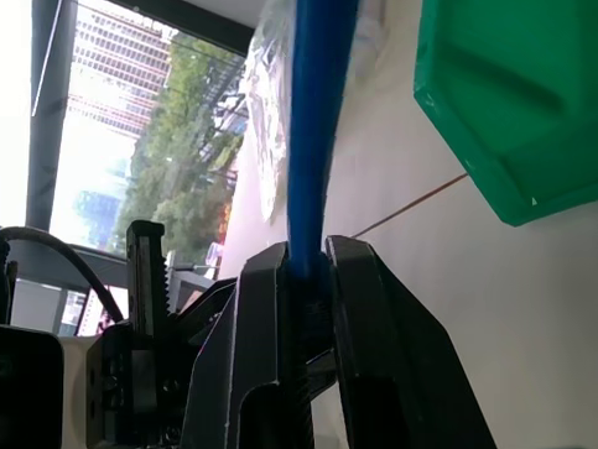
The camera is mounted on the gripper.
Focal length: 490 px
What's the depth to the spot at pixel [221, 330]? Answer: about 7.6 cm
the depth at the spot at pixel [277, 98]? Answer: about 47.7 cm
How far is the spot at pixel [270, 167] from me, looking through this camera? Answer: about 52.6 cm
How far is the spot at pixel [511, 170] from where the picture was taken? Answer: about 16.6 cm
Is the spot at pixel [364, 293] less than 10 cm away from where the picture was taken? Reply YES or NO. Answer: YES
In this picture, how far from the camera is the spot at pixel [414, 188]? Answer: about 27.6 cm
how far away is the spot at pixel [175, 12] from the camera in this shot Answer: about 76.3 cm
